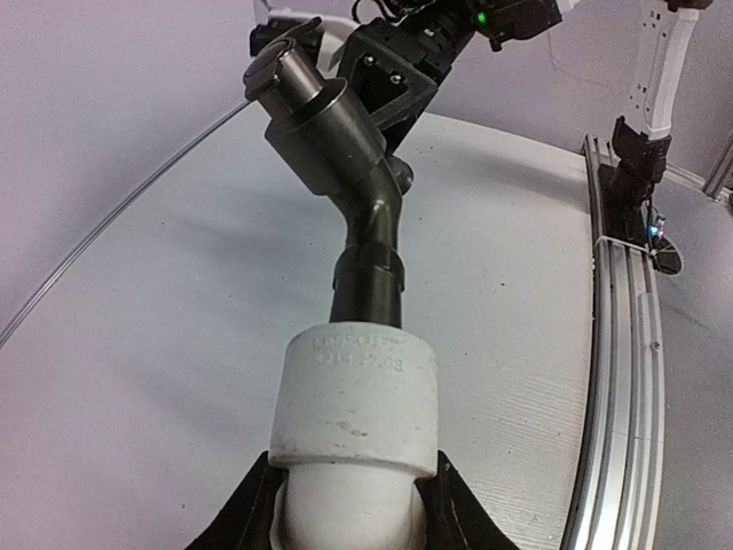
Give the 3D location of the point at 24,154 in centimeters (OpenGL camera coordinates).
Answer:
(-47.2, 16.2, -39.9)

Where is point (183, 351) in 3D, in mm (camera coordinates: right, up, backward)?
(-190, -92, -395)

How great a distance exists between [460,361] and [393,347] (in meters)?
0.333

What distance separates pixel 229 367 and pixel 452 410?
0.753ft

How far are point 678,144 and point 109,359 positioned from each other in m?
1.008

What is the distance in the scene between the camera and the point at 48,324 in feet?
1.349

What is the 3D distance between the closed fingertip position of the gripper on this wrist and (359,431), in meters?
0.034

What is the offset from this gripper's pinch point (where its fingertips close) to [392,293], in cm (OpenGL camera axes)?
(0.9, 4.5, -0.5)

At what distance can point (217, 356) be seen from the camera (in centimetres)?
39.0

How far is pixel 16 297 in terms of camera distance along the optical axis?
435mm

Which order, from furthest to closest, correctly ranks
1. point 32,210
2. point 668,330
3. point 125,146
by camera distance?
point 125,146 → point 32,210 → point 668,330

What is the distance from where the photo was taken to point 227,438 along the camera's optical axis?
1.091 ft

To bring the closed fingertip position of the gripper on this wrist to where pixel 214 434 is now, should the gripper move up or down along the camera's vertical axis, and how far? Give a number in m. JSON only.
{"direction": "down", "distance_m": 0.108}

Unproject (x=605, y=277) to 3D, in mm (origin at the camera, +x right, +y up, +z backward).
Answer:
(327, -13, -443)

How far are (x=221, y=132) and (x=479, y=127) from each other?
503mm

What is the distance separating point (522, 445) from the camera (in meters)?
0.323

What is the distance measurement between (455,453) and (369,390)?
0.994 feet

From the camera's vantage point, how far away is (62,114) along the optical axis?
0.436 m

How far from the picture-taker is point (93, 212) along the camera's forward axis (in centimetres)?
54.4

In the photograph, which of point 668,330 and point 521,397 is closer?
point 521,397

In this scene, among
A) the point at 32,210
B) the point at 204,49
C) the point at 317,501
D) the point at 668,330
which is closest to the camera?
the point at 317,501

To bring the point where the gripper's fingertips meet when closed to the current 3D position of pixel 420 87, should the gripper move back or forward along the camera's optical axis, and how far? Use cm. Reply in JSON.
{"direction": "forward", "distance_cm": 12.8}

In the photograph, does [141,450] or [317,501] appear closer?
[317,501]

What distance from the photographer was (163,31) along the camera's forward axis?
1.798ft

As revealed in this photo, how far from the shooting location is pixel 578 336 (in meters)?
0.398

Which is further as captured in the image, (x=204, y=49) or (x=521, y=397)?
(x=204, y=49)

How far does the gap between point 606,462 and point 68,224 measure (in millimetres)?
779
